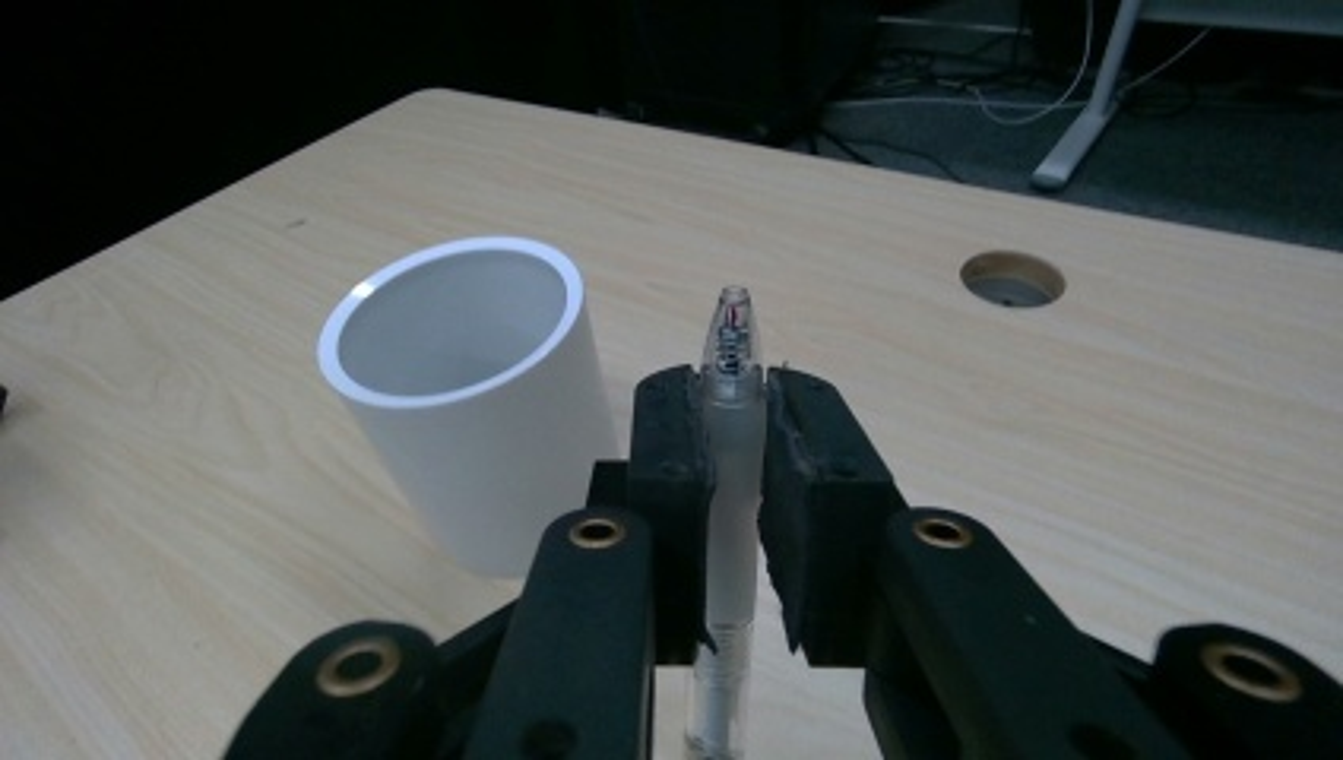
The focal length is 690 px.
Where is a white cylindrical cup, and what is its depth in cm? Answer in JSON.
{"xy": [454, 343], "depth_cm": 26.6}
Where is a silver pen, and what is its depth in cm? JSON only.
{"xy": [730, 372], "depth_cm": 9.2}
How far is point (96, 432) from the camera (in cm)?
34.4
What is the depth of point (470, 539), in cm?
24.2
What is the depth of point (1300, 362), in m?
0.290
